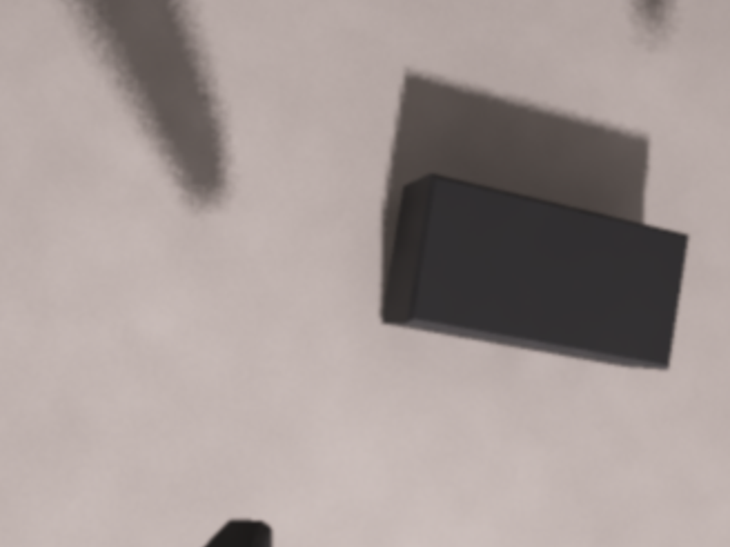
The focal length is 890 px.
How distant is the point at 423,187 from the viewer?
6.37 inches

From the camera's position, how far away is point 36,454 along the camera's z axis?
0.154 metres

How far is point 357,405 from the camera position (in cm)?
17.0

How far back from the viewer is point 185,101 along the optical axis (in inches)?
6.49

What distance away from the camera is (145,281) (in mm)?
161

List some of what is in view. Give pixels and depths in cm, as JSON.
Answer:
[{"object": "block", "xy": [533, 274], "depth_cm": 16.3}]

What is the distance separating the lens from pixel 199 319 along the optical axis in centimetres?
16.3

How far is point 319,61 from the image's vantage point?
17.2cm

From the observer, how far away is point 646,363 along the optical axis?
0.556ft
